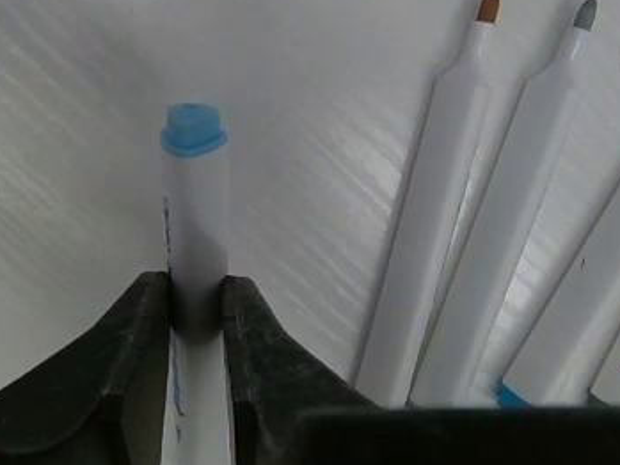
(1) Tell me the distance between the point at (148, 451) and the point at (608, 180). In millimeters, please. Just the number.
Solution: 130
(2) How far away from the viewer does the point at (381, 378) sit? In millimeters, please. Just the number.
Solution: 178
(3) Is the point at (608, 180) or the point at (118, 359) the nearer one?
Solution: point at (118, 359)
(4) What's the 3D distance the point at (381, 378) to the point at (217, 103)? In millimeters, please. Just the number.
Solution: 79
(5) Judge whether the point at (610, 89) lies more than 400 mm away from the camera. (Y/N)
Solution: N.
